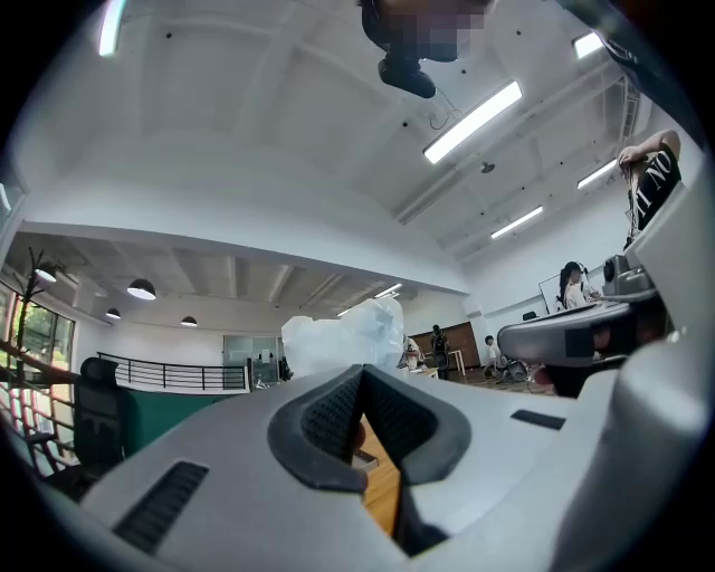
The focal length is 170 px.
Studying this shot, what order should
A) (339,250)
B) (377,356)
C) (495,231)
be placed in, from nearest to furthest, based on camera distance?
1. (377,356)
2. (339,250)
3. (495,231)

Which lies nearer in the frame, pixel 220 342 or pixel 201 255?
pixel 201 255

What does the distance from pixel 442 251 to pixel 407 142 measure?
8.855 feet

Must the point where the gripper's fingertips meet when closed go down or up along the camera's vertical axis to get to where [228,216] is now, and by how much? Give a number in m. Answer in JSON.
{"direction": "up", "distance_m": 0.669}

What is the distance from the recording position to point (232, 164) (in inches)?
54.52

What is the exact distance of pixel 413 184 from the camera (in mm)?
2514

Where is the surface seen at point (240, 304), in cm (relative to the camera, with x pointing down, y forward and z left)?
(69.5, 525.6, 415.5)

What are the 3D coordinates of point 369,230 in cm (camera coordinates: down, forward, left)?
(-78.2, 235.4, -16.1)

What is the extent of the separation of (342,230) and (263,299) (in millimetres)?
5056

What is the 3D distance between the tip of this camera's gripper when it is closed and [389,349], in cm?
2.0

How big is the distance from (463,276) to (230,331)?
7.43 meters

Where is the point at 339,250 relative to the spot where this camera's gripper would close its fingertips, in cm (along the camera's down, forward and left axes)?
(-43.6, 174.7, 22.1)

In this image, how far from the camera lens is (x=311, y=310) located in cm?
666.6

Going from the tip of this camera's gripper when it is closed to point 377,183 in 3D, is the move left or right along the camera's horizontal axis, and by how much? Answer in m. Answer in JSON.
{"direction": "right", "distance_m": 0.300}

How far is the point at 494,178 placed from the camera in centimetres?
222.6

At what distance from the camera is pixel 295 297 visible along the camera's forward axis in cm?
598.4

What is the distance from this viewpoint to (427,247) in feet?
11.03

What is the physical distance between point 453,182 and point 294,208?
2.42 meters

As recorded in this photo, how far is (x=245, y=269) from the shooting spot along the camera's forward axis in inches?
157.51

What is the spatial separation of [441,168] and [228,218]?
9.640 ft

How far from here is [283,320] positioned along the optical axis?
6.00m

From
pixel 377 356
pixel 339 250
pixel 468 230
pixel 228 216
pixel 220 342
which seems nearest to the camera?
pixel 377 356

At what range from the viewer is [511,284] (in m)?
3.45

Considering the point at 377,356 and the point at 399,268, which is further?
the point at 399,268

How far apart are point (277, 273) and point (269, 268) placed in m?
0.29

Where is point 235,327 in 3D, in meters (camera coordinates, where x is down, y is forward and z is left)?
(1.469, 4.911, 4.183)

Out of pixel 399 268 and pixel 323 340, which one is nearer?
pixel 323 340
